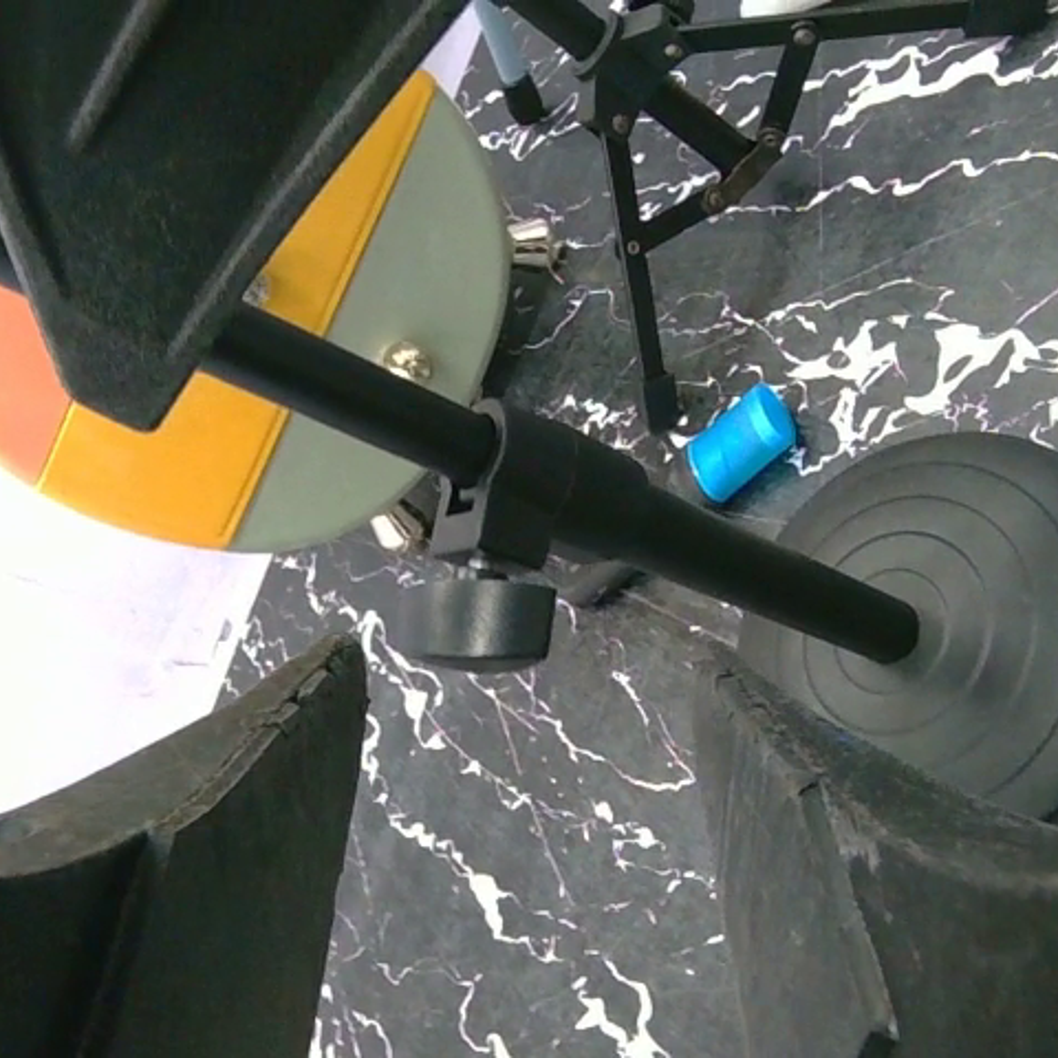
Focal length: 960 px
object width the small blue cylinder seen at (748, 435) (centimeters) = 2.4
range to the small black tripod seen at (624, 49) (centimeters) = 29.5
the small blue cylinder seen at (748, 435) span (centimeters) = 3.5
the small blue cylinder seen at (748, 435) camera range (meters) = 0.300
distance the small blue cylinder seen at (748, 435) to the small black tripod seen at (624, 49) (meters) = 0.126
